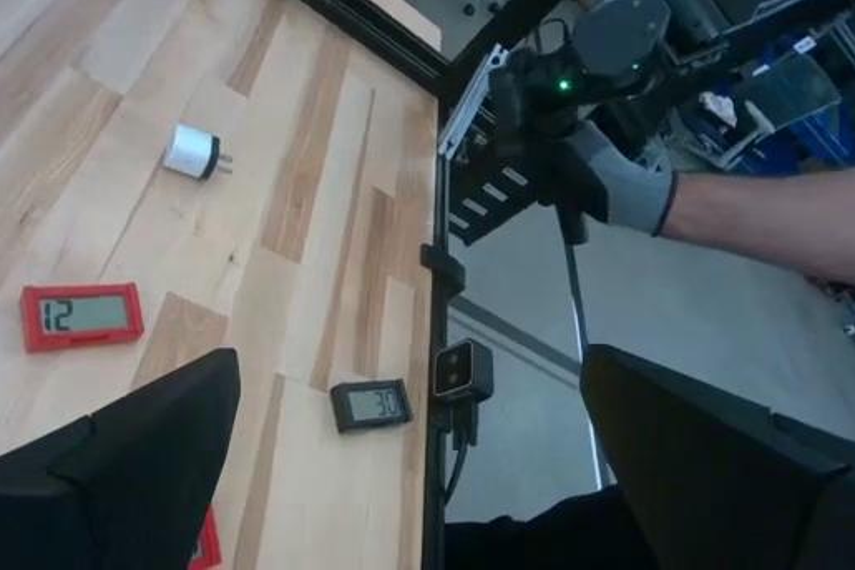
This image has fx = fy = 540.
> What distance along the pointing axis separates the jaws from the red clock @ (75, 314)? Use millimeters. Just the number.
194
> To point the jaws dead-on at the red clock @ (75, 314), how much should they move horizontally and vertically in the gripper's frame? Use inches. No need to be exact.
left 7, then down 3
